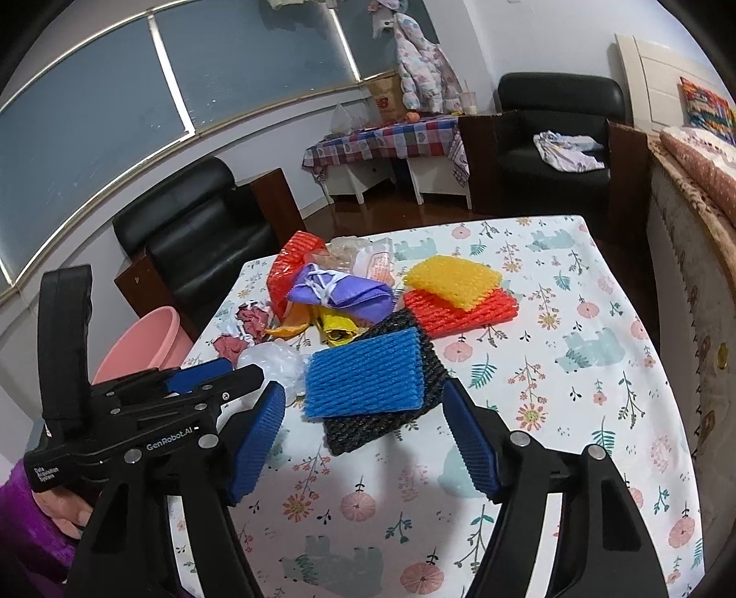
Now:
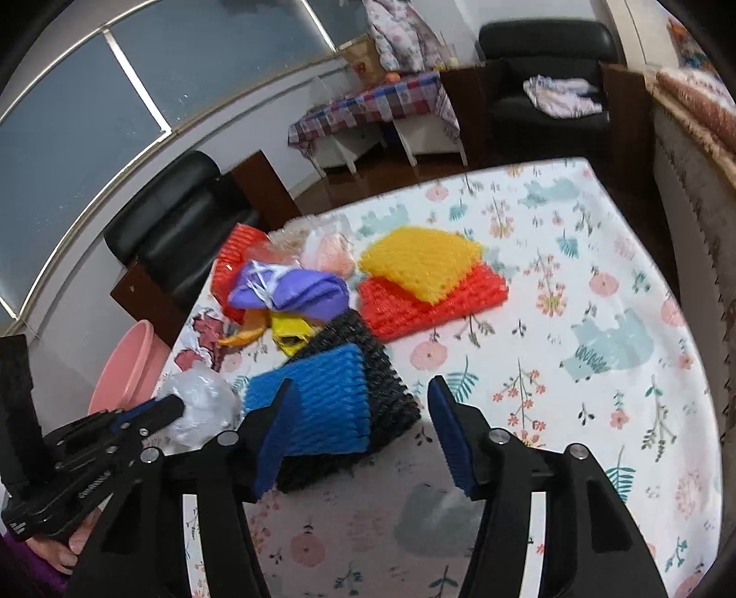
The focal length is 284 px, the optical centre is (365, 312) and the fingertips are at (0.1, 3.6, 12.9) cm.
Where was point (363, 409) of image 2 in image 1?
[420, 378]
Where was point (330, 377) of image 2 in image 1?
[396, 350]
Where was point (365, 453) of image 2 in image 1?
[418, 412]
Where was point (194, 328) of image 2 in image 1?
[238, 316]
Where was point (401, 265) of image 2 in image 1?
[442, 282]
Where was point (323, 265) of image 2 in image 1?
[372, 276]
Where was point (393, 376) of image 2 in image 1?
[436, 360]
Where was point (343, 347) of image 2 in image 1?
[408, 329]
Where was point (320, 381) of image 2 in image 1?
[387, 353]
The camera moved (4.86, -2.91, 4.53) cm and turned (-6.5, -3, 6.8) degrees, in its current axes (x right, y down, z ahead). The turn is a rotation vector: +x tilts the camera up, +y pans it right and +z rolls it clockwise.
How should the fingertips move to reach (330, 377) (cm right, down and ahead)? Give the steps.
Same point in image 1: (396, 350)
Lens distortion: small
Without the rotation = (396, 350) rotated by (6.5, 3, -6.8) degrees = (413, 313)
Parallax in x = 413 − 330 = 83 px
Pixels from centre = 413 − 365 = 48 px
Depth = (focal length × move right − pixels from centre × move ahead) / parallax = (284 × 4.86 − 48 × 4.53) / 83 = (1380.24 − 217.44) / 83 = 1162.8 / 83 = 14.0 cm
Right of the camera = (x − centre x) × depth / focal length = (330 − 365) × 14.0 / 284 = -1.7 cm
Down from the camera = (y − centre y) × depth / focal length = (377 − 312) × 14.0 / 284 = 3.2 cm
Offset = (right, down, depth) − fingertips = (-1.7, 3.2, 14.0) − (0.1, 3.6, 12.9) = (-1.8, -0.4, 1.1) cm
Between the fingers? maybe
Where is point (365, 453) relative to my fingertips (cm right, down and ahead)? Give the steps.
Same point in image 1: (418, 412)
Lens distortion: small
Without the rotation = (418, 412) rotated by (6.5, 3, -6.8) degrees = (441, 370)
Parallax in y = 370 − 453 = -83 px
Pixels from centre = 370 − 312 = 58 px
Depth = (focal length × move down − pixels from centre × move ahead) / parallax = (284 × (-2.91) − 58 × 4.53) / (-83) = (-826.44 − 262.74) / (-83) = -1089.18 / (-83) = 13.1 cm
Right of the camera ≈ 0.0 cm
Down from the camera ≈ 7.1 cm
Offset = (right, down, depth) − fingertips = (0.0, 7.1, 13.1) − (0.1, 3.6, 12.9) = (-0.1, 3.5, 0.2) cm
Between the fingers? no
